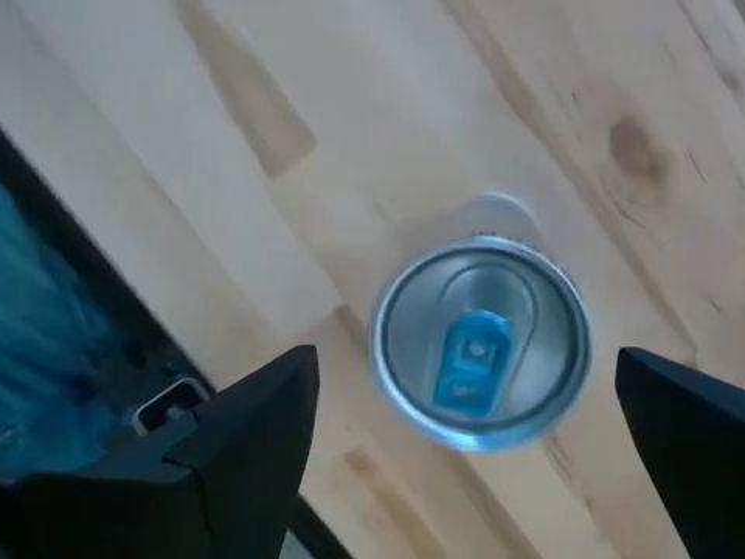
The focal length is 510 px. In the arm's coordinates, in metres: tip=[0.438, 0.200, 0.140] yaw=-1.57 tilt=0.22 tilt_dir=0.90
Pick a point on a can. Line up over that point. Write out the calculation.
Can: pixel (478, 326)
Spot straight below the gripper: (483, 352)
Offset right in the image ≈ -0.001 m
Offset up in the image ≈ 0.006 m
Image right, in the arm's axes = (cos(yaw), sin(yaw)) = (cos(-1.57), sin(-1.57)) = (0.001, -1.000)
Image up, in the arm's axes = (-sin(yaw), cos(yaw)) = (1.000, 0.001)
Move = offset right · image right + offset up · image up = -0.001 · (0.001, -1.000) + 0.006 · (1.000, 0.001) = (0.006, 0.001) m
Target = tip + move = (0.438, 0.200) + (0.006, 0.001) = (0.444, 0.201) m
Length of the move = √(0.006² + 0.001²) = 0.006 m
Lined up before moving (within 0.02 m)? 0.006 < 0.02, so yes
